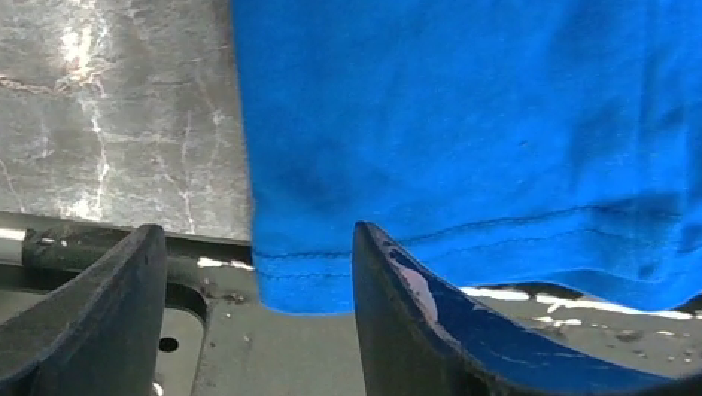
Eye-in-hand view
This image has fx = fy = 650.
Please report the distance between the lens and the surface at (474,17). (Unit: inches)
Looks like 5.7 inches.
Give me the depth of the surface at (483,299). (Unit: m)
It's 0.201 meters away.
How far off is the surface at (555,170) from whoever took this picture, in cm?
The surface at (555,170) sits about 17.1 centimeters away.
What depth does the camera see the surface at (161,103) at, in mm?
About 147 millimeters from the camera.
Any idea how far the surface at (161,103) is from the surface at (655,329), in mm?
roughly 171 millimeters
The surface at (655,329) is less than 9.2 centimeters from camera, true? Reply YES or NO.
NO
